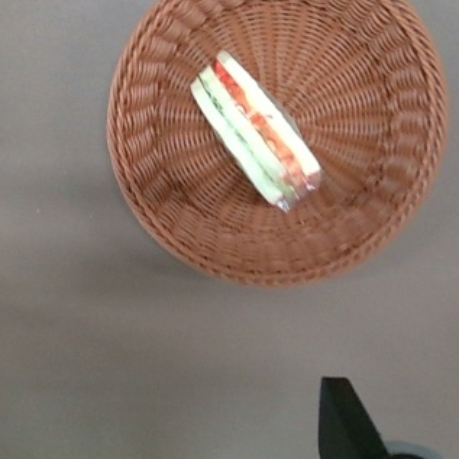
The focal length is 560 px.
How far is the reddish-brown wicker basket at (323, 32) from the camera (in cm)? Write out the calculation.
True size ≈ 28.9 cm
Opposite edges: (130, 42), (427, 190)
Size in pixels = sqrt((427 - 130)^2 + (190 - 42)^2) = 332 px
Distance from the camera = focal length * true size / size in pixels = 560 * 28.9 / 332 = 48.7 cm
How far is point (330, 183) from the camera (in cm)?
54.2
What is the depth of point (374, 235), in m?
0.513
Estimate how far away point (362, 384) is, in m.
0.610
